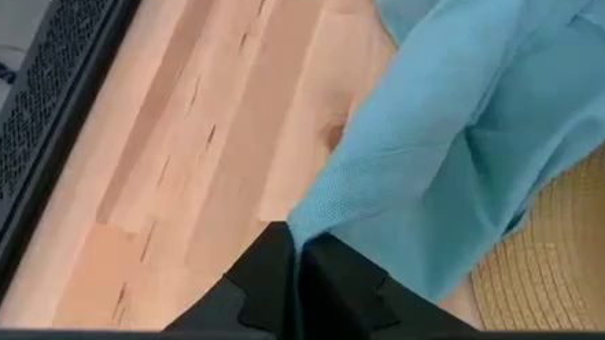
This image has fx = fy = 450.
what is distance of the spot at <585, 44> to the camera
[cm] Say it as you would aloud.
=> twenty-nine centimetres
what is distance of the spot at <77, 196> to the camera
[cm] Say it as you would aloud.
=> thirty-five centimetres
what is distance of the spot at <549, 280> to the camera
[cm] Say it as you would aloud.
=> twenty-six centimetres
